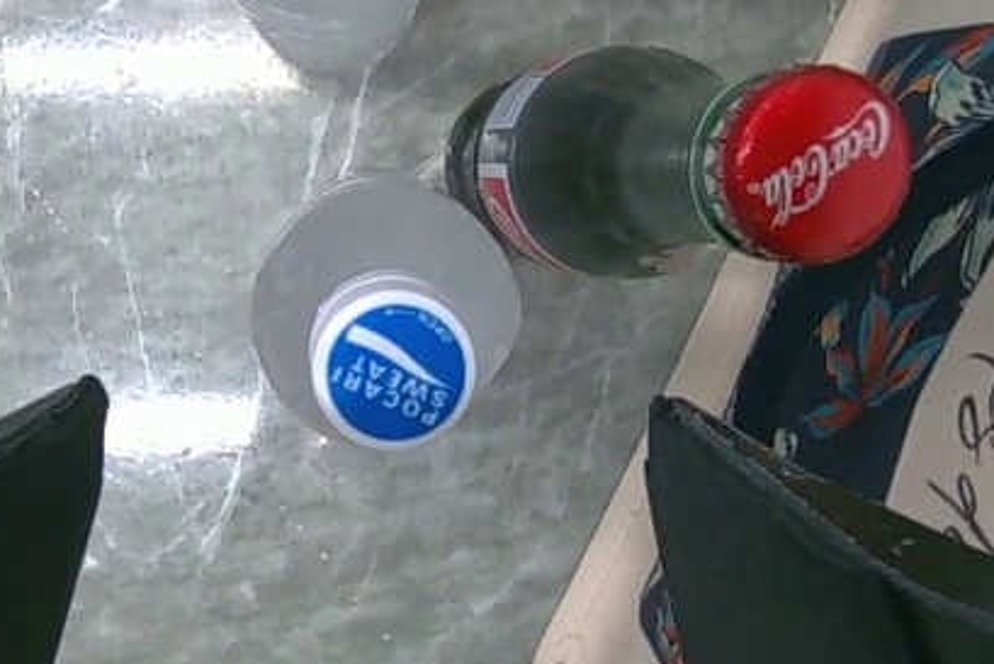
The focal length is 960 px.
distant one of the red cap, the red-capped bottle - The red-capped bottle
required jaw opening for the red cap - 3 centimetres
